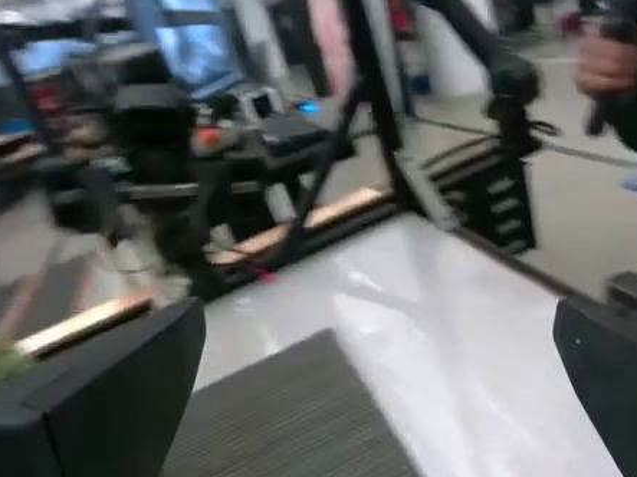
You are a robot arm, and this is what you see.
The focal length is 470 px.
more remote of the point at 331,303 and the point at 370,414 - the point at 331,303
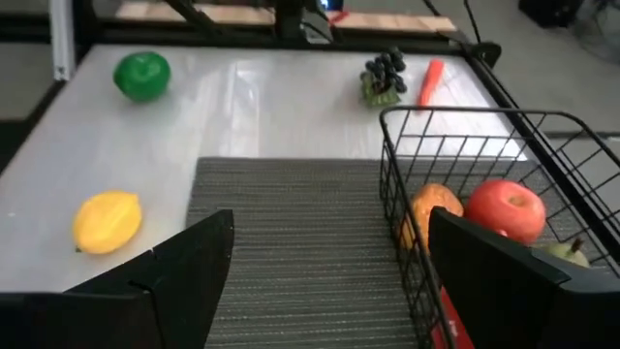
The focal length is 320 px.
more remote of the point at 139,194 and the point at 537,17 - the point at 537,17
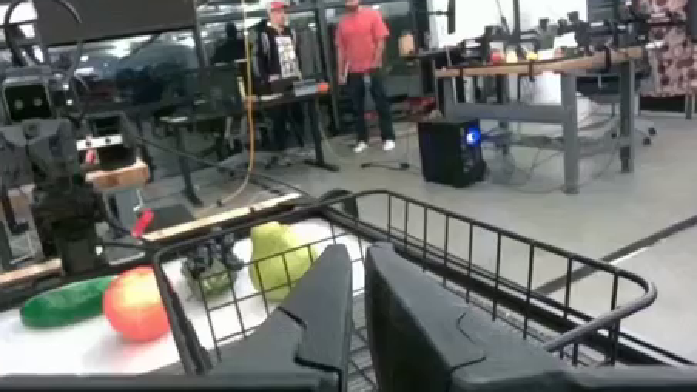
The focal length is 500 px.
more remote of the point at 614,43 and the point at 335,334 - the point at 614,43
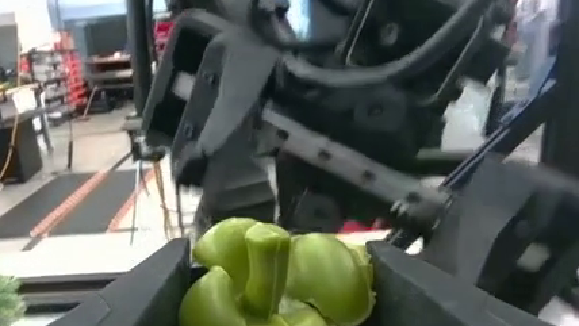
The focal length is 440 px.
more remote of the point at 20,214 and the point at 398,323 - the point at 20,214
